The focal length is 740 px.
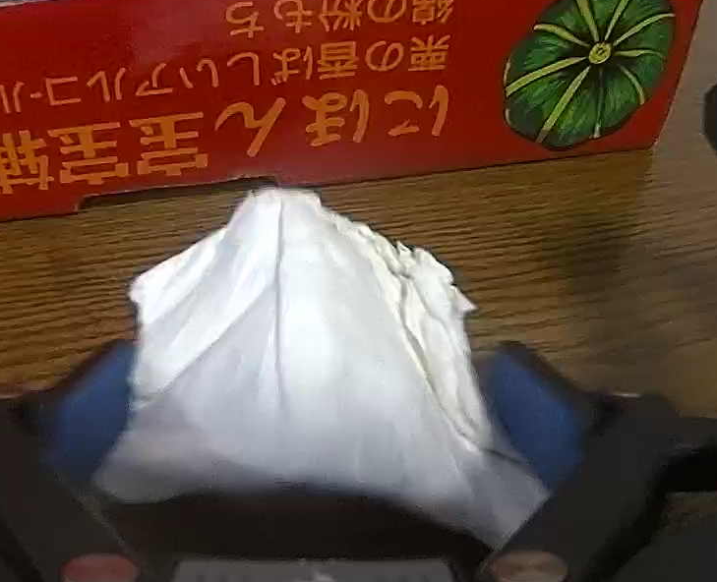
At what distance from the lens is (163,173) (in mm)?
198

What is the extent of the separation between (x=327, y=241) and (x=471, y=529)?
0.060 m

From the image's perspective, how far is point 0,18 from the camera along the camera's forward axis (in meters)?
0.149

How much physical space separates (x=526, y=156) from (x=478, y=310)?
2.54 inches

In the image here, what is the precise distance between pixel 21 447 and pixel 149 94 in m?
0.118

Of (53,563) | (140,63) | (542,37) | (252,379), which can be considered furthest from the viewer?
(542,37)

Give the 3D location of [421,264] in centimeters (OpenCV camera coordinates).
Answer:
(1.3, -0.5, 15.0)

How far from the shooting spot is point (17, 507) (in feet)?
0.233

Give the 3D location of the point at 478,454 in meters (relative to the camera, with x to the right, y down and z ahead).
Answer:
(0.021, 0.030, 0.129)

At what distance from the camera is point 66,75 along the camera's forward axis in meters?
0.166

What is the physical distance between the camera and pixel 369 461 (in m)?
0.126

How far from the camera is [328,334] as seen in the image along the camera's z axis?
0.127 meters

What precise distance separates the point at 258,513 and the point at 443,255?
3.55 inches

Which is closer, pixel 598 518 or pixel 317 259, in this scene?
pixel 598 518

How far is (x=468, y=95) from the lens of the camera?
0.202 meters

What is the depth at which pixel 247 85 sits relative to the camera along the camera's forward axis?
0.598 feet

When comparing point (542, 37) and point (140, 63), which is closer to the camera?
point (140, 63)

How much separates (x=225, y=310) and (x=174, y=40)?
0.076 m

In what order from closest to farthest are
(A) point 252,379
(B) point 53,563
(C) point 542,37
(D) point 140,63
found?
(B) point 53,563, (A) point 252,379, (D) point 140,63, (C) point 542,37

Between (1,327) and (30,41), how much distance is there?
7.3cm

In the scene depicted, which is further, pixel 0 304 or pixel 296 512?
pixel 0 304

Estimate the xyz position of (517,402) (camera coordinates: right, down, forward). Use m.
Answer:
(0.026, 0.019, 0.120)

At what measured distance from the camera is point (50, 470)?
0.079 meters
